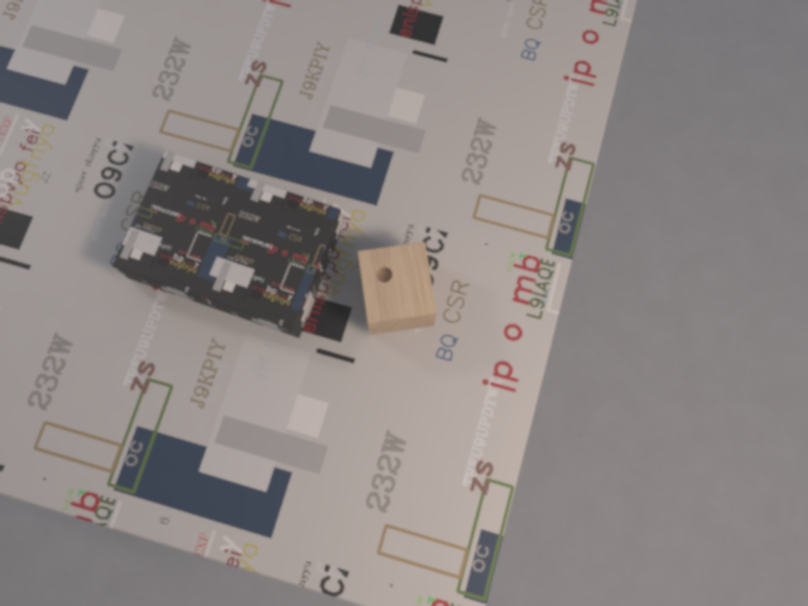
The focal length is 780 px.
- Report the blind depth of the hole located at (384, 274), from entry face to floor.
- About 0.5 in.
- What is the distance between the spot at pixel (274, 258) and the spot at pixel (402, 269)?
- About 5.0 in.
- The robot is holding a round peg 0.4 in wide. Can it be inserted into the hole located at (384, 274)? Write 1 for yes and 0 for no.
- 1
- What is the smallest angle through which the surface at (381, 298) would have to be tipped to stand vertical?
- About 90°.
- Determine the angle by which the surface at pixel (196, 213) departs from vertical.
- About 90°.
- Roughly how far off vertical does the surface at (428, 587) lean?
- About 90°.
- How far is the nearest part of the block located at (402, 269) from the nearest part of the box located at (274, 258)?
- About 1.3 in.
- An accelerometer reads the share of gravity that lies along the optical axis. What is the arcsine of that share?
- About 76°.
